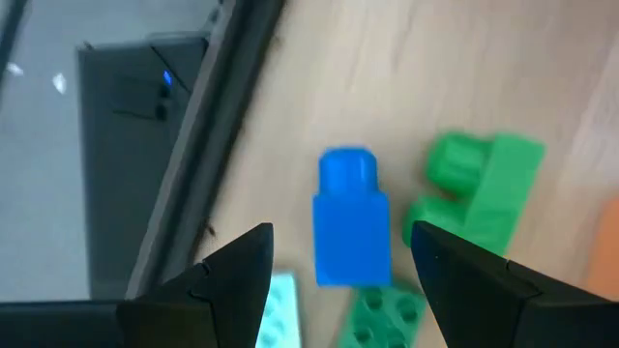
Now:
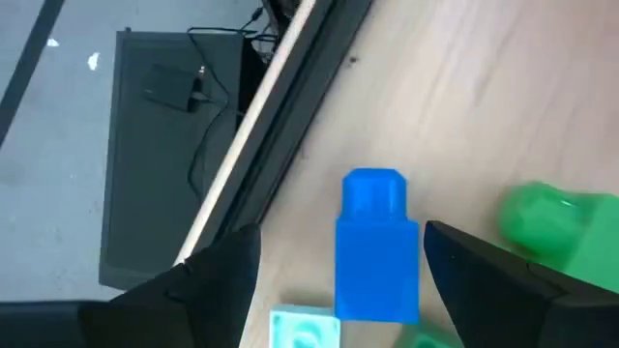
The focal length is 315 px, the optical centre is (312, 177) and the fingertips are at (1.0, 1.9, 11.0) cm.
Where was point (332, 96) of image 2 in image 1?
[265, 78]
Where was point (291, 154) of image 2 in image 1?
[233, 134]
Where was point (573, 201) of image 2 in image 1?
[478, 144]
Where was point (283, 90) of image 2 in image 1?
[216, 78]
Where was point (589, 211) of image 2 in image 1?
[489, 150]
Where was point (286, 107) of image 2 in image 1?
[224, 94]
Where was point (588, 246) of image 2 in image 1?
[490, 177]
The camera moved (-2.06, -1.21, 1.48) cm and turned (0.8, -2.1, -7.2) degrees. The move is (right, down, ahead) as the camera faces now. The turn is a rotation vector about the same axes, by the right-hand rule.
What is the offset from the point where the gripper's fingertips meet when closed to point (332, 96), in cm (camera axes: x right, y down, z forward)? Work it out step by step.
Same point in image 1: (265, 78)
Lens distortion: small
Corrected for the turn = (265, 78) rotated by (-0.8, 2.1, 7.2) degrees = (289, 79)
Disparity in x = 289 - 332 = -43 px
Pixels from centre = 289 - 312 = -23 px
Depth = (focal length * move right - pixels from centre * move ahead) / disparity = (315 * (-2.06) - (-23) * 1.48) / (-43) = (-648.9 - (-34.04)) / (-43) = -614.86 / (-43) = 14.3 cm
Right of the camera = (x - centre x) * depth / focal length = (332 - 312) * 14.3 / 315 = 0.9 cm
Down from the camera = (y - centre y) * depth / focal length = (96 - 177) * 14.3 / 315 = -3.7 cm
From the fingertips = (right, down, depth) - fingertips = (0.9, -3.7, 14.3) - (1.0, 1.9, 11.0) = (-0.1, -5.6, 3.3) cm
Is that point where the fingertips would close? no
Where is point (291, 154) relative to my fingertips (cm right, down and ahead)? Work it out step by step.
Same point in image 1: (233, 134)
Lens distortion: small
Corrected for the turn = (233, 134) rotated by (-0.8, 2.1, 7.2) degrees = (251, 130)
Disparity in x = 251 - 291 = -40 px
Pixels from centre = 251 - 312 = -61 px
Depth = (focal length * move right - pixels from centre * move ahead) / disparity = (315 * (-2.06) - (-61) * 1.48) / (-40) = (-648.9 - (-90.28)) / (-40) = -558.62 / (-40) = 14.0 cm
Right of the camera = (x - centre x) * depth / focal length = (291 - 312) * 14.0 / 315 = -0.9 cm
Down from the camera = (y - centre y) * depth / focal length = (154 - 177) * 14.0 / 315 = -1.0 cm
From the fingertips = (right, down, depth) - fingertips = (-0.9, -1.0, 14.0) - (1.0, 1.9, 11.0) = (-1.9, -2.9, 3.0) cm
Is that point where the fingertips would close? no
